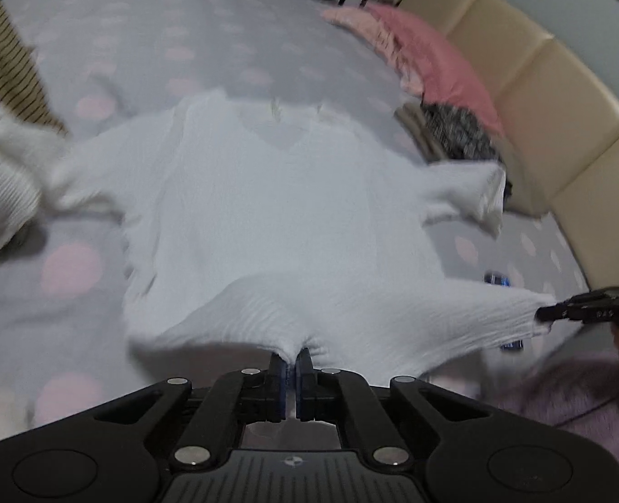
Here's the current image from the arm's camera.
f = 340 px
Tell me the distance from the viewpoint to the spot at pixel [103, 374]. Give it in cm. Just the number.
26.1
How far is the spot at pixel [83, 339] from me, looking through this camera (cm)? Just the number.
26.8
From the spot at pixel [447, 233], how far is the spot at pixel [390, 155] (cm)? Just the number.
19.8
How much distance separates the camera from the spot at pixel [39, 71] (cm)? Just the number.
43.1
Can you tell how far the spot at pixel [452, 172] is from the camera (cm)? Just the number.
63.6
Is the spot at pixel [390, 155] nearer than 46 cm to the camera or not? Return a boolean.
false
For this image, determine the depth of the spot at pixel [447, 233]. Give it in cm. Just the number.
60.5
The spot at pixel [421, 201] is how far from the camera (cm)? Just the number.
59.3
